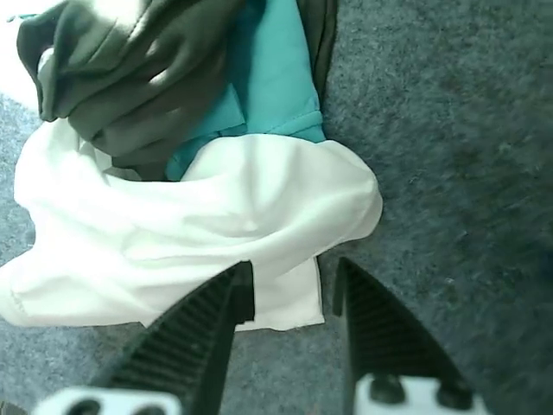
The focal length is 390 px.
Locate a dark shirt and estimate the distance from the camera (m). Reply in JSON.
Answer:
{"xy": [130, 60], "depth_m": 0.165}

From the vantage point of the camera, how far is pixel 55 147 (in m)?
0.211

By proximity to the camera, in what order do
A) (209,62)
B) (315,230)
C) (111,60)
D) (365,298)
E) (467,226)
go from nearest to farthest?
(365,298), (111,60), (209,62), (315,230), (467,226)

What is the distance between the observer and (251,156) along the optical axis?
0.203m

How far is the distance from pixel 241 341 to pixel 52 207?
146 mm

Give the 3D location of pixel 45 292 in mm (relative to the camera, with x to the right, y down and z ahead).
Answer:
(-115, 42, 196)

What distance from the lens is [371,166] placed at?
0.254m

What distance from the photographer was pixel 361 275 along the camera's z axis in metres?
0.123

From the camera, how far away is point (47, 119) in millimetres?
195

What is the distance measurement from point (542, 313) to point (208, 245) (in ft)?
0.722

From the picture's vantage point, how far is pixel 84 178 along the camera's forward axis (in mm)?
200

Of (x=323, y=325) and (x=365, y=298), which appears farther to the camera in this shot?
(x=323, y=325)

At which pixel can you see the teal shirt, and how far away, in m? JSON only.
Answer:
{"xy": [269, 78], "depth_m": 0.228}

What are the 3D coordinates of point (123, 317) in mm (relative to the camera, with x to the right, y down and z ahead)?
(-81, 58, 209)

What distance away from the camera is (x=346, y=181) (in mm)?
218

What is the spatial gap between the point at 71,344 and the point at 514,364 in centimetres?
30.1

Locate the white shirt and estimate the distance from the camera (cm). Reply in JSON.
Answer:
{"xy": [200, 234], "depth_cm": 18.5}

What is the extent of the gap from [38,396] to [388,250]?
267 mm

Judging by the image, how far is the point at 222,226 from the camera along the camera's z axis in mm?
188

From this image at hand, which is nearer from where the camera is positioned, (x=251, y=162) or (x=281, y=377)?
(x=251, y=162)
